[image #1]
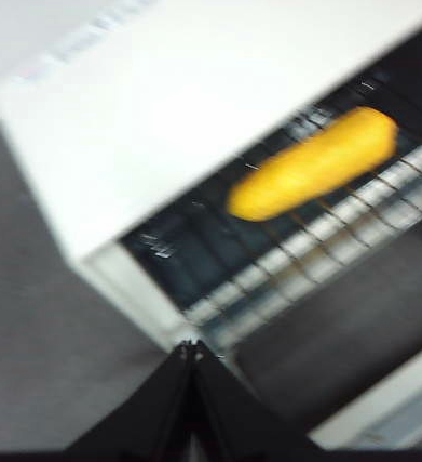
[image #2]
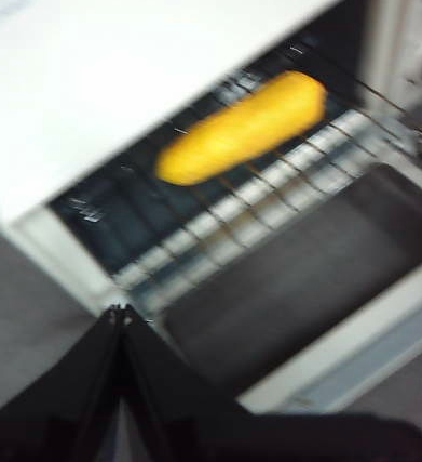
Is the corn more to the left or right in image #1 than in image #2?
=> right
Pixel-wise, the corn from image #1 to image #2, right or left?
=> left
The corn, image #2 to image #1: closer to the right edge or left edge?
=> right edge
